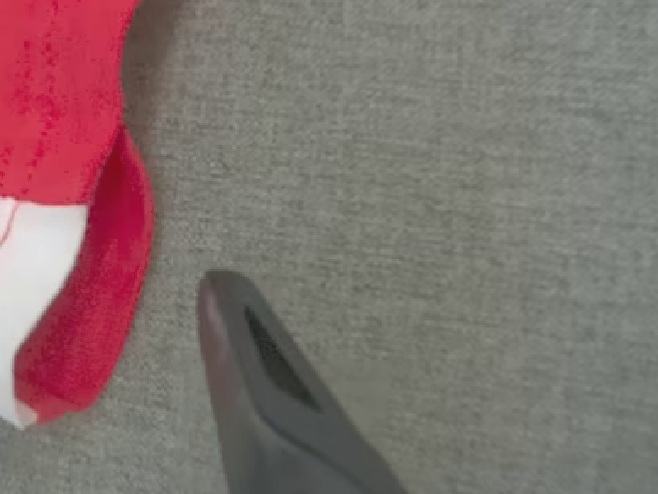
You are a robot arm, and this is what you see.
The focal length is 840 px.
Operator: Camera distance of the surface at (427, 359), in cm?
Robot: 13.4 cm
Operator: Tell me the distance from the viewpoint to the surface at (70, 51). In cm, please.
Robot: 13.1 cm
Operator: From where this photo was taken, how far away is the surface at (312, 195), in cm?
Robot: 13.6 cm
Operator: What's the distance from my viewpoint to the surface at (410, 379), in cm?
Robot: 13.4 cm
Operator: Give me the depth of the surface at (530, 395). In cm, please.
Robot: 13.5 cm
